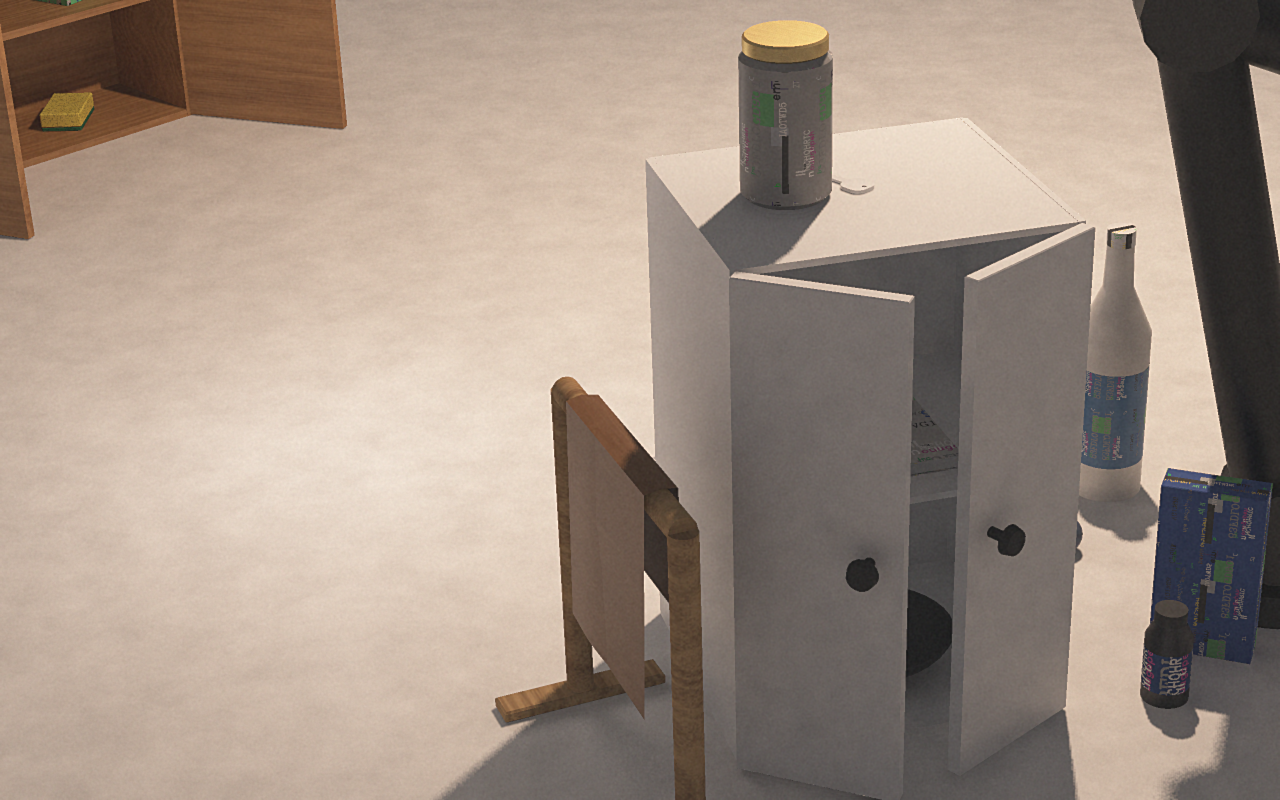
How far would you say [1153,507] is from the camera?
247.2 cm

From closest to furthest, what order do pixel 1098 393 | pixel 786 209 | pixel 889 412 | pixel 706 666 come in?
pixel 889 412
pixel 786 209
pixel 706 666
pixel 1098 393

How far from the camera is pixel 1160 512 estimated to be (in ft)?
7.11

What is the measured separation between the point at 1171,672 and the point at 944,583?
28.6 cm

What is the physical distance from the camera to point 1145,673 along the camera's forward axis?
2.14 m

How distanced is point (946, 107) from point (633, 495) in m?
1.85

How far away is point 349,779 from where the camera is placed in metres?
2.09

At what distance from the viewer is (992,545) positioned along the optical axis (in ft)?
6.48

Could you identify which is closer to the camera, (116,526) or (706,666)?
(706,666)

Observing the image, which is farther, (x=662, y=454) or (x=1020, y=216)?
(x=662, y=454)

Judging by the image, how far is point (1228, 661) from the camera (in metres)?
2.21

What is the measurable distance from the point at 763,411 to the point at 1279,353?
55.7 centimetres

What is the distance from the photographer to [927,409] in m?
2.16

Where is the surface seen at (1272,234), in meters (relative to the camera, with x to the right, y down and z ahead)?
(0.577, -0.151, 2.122)

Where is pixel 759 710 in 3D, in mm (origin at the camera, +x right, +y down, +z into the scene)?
(105, 273, 2041)

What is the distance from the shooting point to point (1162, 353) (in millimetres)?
2798

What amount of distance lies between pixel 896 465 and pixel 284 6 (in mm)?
1908

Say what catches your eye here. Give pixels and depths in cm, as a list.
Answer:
- key (854, 184): 201.9 cm
- jar (785, 114): 193.5 cm
